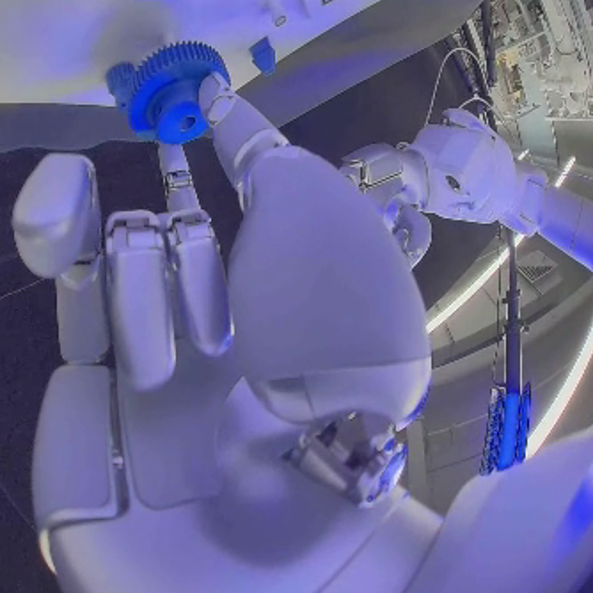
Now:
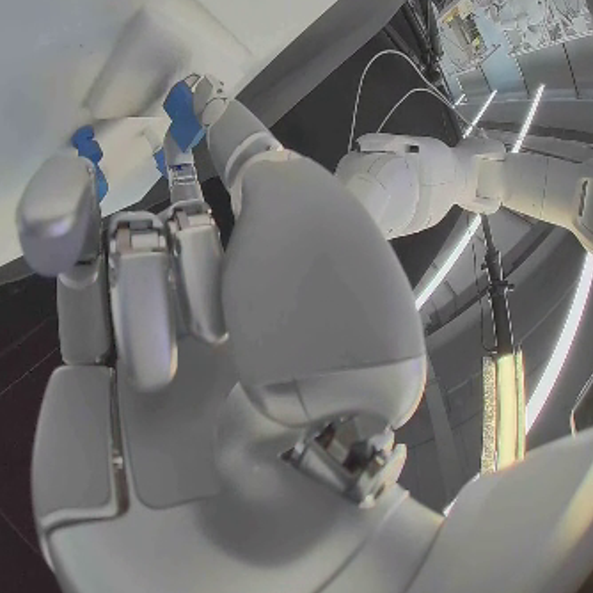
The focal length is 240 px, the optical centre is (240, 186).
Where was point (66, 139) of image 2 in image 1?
out of view
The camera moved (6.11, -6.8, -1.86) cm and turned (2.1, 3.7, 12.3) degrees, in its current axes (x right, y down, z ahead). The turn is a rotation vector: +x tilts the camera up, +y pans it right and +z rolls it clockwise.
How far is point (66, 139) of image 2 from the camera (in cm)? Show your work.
Match in image 1: out of view, so can't triangulate
Depth ~ 11.1 cm
